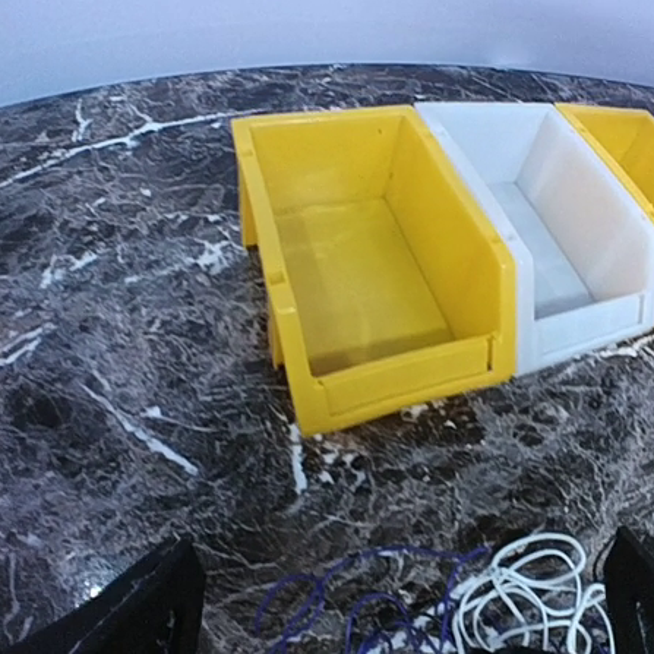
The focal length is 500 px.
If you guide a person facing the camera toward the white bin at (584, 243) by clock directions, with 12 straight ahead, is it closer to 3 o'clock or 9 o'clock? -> 9 o'clock.
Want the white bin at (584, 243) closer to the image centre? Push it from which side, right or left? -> Right.
